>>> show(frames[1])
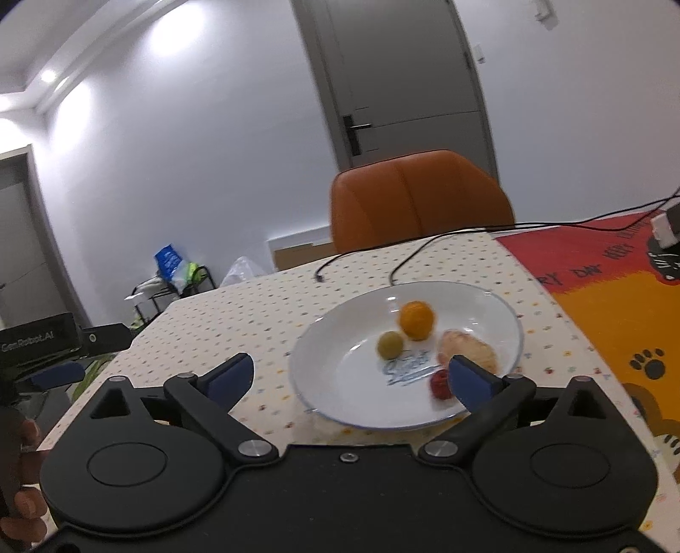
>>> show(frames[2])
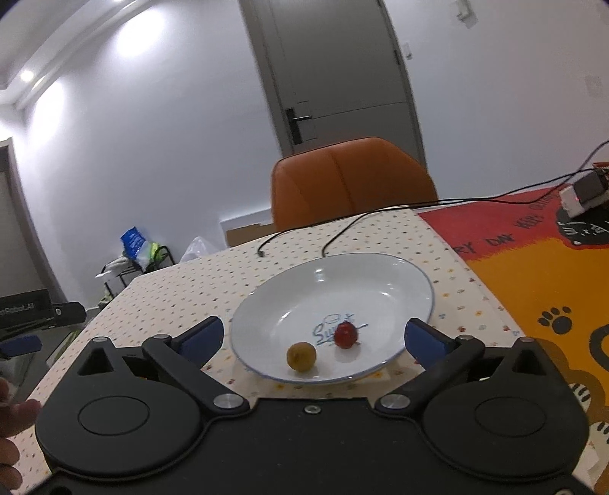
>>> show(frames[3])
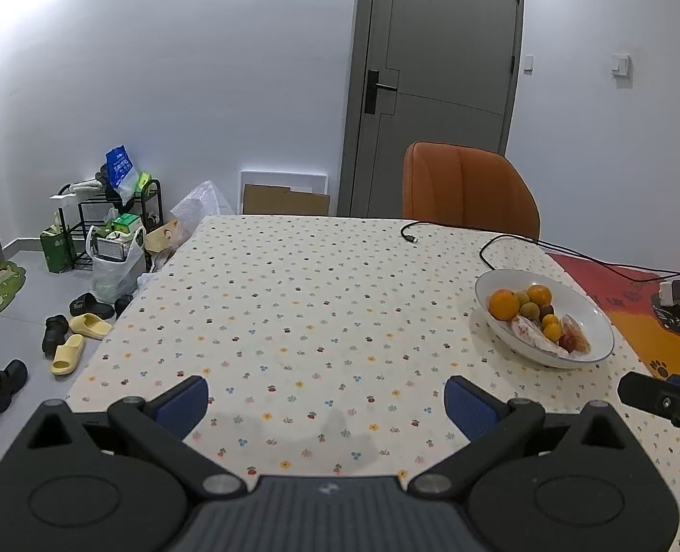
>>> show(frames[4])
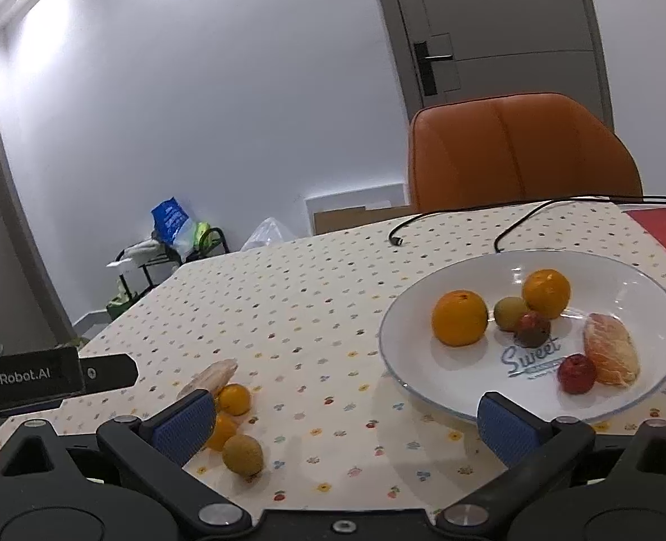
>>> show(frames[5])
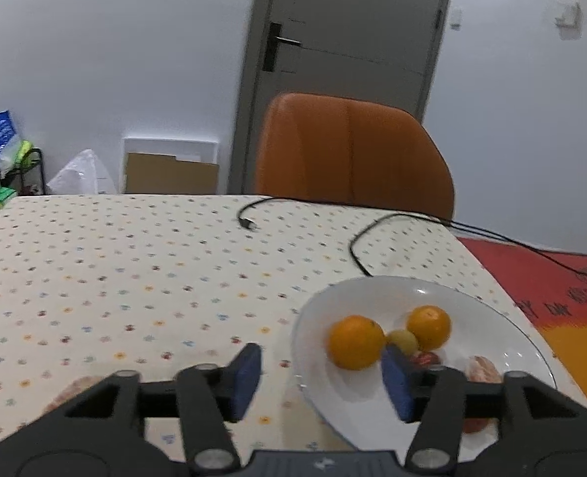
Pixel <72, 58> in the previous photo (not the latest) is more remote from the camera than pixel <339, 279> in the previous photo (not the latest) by 134.7 cm.
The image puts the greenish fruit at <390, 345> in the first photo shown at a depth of 29.1 cm.
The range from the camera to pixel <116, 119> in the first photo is 152.8 cm.
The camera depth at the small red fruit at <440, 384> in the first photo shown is 23.0 cm.
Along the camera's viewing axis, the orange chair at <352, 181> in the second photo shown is 76.8 cm out.
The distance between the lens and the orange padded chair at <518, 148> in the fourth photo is 69.8 cm.
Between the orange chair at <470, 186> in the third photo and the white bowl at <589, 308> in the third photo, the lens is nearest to the white bowl.
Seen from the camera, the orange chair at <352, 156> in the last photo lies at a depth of 72.3 cm.
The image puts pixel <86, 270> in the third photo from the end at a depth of 176.4 cm.
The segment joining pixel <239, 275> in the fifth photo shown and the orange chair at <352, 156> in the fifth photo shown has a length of 45.2 cm.
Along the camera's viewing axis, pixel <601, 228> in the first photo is 42.0 cm out.
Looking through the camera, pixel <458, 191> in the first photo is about 73.7 cm away.
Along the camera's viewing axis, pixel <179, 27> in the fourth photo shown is 165.0 cm out.
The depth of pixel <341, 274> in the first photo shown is 53.7 cm.
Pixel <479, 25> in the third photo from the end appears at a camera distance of 143.2 cm.
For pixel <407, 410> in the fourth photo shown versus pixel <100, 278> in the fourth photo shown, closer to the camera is pixel <407, 410> in the fourth photo shown.
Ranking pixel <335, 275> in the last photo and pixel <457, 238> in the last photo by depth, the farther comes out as pixel <457, 238> in the last photo.
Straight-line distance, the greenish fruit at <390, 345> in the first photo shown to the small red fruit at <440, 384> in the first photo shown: 7.1 cm.
